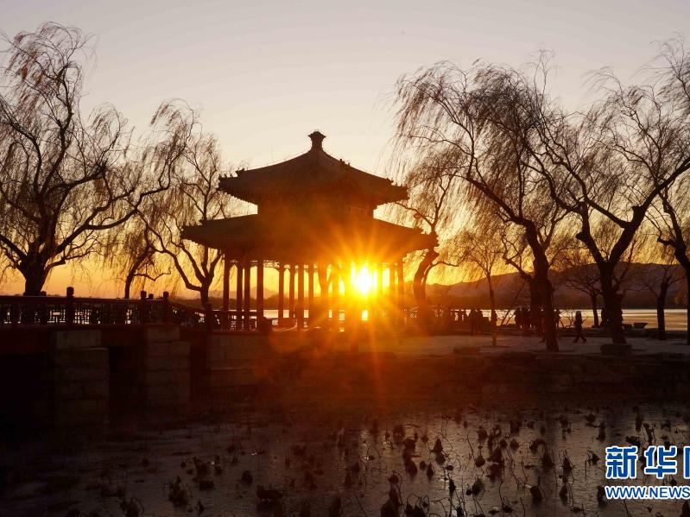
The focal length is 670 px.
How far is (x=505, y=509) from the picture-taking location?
729cm

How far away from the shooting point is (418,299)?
1243 inches

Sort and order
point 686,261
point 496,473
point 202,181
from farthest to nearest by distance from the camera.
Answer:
point 202,181 > point 686,261 > point 496,473

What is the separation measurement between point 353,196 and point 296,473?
19273mm

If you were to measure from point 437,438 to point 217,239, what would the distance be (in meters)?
16.4

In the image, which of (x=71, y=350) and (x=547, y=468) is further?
(x=71, y=350)

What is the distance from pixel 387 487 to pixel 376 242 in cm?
1871

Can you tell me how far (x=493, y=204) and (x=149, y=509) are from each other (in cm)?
1656

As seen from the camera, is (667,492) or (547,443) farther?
(547,443)

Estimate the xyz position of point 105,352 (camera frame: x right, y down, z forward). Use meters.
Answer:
(-5.26, 2.07, 14.78)

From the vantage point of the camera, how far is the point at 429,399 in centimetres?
1688

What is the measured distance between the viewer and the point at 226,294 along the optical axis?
28389 millimetres

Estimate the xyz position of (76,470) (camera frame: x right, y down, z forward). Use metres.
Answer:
(-3.98, 3.15, 9.98)

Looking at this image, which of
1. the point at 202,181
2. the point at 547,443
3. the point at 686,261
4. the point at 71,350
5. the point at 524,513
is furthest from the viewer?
the point at 202,181

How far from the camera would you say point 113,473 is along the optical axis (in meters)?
9.74

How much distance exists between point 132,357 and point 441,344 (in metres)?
11.2

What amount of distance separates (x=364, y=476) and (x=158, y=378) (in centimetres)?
873

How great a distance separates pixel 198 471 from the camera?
933 cm

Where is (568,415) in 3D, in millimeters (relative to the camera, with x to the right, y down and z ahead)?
(4718, 3315, 14071)

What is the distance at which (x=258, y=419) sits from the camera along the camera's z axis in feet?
47.0

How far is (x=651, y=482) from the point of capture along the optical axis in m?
8.40

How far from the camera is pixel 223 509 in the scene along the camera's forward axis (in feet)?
25.4

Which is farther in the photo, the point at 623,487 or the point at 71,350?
the point at 71,350
